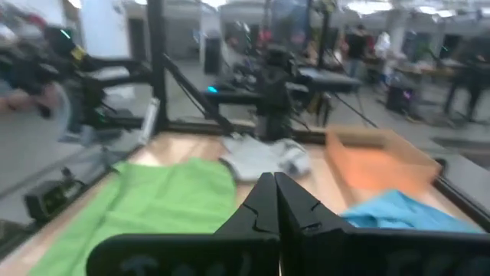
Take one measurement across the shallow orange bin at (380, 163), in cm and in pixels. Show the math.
Real span: about 26.1 cm
Edges: (326, 153), (439, 167)
Span in the image = sqrt((439 - 326)^2 + (167 - 153)^2) = 114 px
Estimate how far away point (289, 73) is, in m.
0.591
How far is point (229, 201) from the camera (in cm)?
46.3
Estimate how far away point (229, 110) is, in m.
1.093
